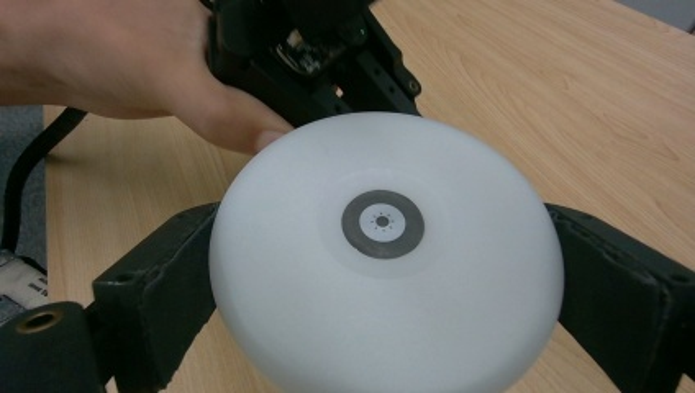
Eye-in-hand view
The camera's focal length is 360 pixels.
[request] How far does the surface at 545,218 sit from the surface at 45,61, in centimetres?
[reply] 19.8 centimeters
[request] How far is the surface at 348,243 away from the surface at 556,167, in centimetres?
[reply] 23.9 centimeters
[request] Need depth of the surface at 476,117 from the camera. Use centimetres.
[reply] 29.0 centimeters
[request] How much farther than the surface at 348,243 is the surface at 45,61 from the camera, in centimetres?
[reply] 7.8 centimeters
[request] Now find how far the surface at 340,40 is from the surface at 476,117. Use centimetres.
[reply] 18.5 centimeters
